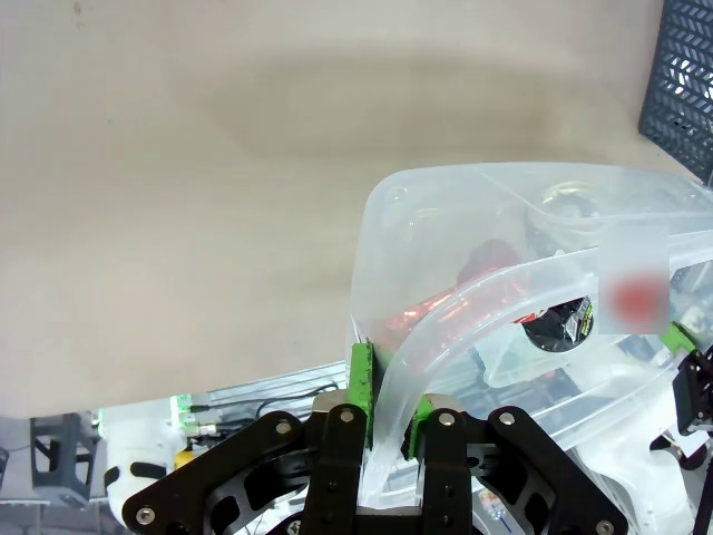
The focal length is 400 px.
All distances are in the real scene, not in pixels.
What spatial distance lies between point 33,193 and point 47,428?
217.6 cm

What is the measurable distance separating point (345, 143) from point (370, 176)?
0.133ft

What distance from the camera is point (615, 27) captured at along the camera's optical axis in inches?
11.87

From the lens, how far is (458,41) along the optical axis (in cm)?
28.3

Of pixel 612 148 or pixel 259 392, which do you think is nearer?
pixel 612 148

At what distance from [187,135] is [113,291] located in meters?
0.17

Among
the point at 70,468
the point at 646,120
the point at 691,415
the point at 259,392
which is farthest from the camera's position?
the point at 70,468

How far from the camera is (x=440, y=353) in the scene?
0.11 metres

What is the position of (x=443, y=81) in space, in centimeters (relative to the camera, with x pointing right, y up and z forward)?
(7.3, 15.9, 30.4)

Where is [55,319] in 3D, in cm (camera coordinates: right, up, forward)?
(-30.4, -4.6, 32.5)

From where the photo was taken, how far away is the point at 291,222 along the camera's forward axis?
1.143 feet

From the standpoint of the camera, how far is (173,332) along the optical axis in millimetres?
387

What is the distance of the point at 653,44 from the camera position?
323mm

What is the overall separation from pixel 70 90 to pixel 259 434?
27.2 centimetres

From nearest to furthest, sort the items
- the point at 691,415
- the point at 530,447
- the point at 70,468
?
the point at 530,447, the point at 691,415, the point at 70,468

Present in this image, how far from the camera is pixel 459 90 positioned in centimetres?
31.3

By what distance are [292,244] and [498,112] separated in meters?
0.23

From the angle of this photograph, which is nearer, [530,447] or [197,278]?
[530,447]

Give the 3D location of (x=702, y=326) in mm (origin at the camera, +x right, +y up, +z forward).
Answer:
(311, -47, 263)

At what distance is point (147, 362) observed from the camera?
40.3cm

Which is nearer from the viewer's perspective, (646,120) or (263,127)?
(263,127)

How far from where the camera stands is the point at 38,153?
230 mm

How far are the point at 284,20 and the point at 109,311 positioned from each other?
1.001 feet
